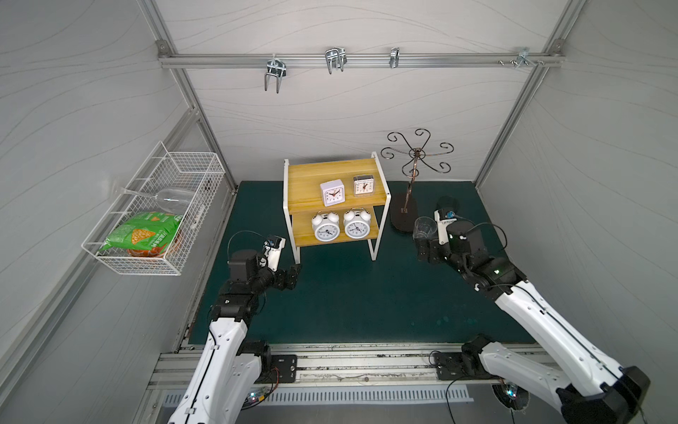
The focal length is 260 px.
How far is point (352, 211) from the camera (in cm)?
80.0
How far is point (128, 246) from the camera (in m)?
0.54
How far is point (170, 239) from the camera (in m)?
0.57
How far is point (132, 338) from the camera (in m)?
0.67
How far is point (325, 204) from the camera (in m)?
0.71
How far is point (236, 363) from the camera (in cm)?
60.6
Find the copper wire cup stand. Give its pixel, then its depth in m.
(404, 206), 1.092 m
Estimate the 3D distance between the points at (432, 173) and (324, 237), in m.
0.40
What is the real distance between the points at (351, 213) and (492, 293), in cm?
42.1
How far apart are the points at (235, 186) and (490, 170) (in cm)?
120.1
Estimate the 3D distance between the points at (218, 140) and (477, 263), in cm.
104.3
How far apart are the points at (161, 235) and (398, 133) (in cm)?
77.5
